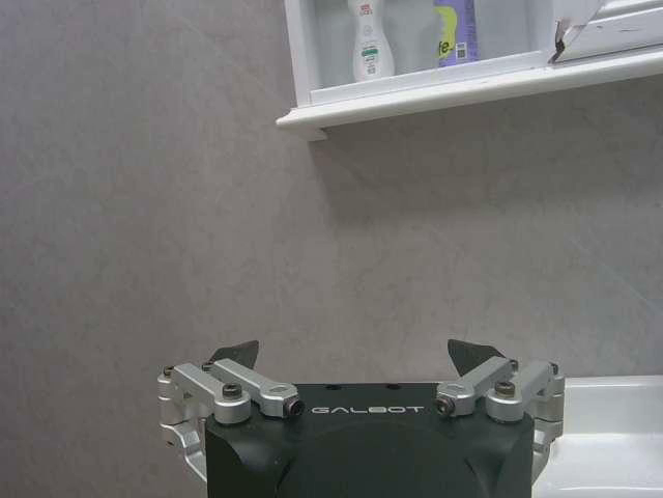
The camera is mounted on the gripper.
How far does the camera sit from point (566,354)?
Roughly 55.0 cm from the viewpoint.

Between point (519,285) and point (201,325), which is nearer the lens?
Point (519,285) is closest.

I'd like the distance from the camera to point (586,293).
Approximately 53.3 cm.

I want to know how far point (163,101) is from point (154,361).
roughly 42.5 cm

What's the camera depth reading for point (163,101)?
62.0 cm, roughly.

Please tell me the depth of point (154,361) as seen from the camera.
About 69.2 cm.

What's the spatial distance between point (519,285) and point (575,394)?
Roughly 15.7 cm in a straight line.

